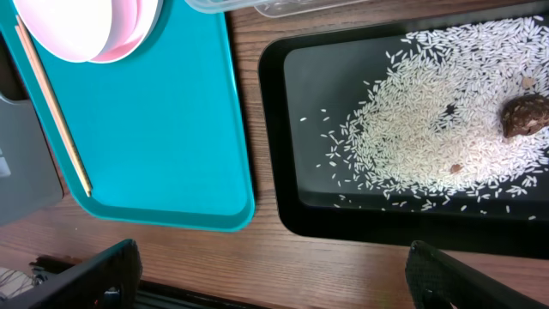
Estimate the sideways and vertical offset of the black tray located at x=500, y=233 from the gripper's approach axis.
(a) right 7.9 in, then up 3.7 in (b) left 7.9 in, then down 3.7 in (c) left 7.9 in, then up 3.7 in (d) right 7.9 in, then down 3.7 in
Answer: d
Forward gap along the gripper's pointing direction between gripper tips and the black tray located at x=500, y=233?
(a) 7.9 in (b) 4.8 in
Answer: b
